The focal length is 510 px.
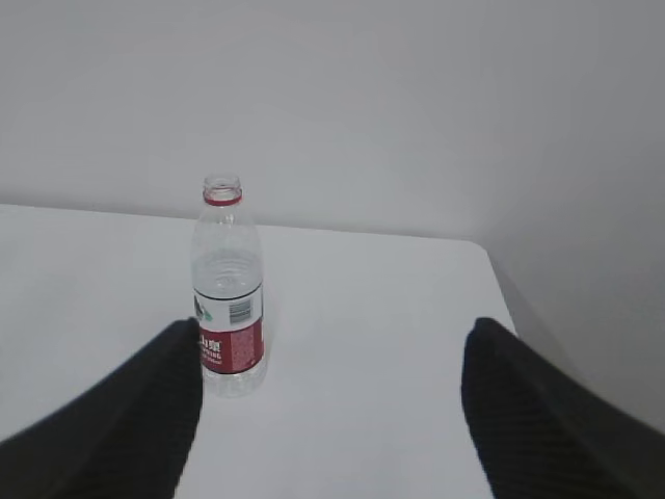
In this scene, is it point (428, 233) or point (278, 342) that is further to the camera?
point (428, 233)

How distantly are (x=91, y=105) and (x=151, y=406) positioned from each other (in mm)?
724

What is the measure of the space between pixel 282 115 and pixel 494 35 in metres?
0.28

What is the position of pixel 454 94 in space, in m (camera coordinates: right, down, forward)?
(0.154, -0.178, 0.660)

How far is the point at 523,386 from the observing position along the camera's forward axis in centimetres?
8.8

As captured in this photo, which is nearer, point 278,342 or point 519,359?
point 519,359

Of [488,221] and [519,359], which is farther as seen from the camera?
[488,221]

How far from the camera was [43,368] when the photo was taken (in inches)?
20.33

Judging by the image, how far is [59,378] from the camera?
50.6 centimetres

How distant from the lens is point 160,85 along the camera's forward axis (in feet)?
2.25

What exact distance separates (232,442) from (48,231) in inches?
17.64

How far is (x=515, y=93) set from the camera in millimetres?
651

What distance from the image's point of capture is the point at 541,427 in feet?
0.27

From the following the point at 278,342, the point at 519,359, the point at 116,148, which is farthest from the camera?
the point at 116,148

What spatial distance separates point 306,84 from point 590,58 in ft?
1.15

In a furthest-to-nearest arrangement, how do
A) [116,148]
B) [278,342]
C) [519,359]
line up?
[116,148] > [278,342] > [519,359]

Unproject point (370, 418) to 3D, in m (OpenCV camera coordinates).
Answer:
(0.033, 0.176, 0.484)

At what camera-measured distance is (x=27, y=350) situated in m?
0.54

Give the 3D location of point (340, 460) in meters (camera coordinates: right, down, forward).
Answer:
(0.005, 0.198, 0.444)

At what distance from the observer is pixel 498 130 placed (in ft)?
2.24

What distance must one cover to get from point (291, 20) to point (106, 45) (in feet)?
0.80

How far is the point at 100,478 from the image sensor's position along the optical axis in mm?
71

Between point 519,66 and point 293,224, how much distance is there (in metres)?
0.39
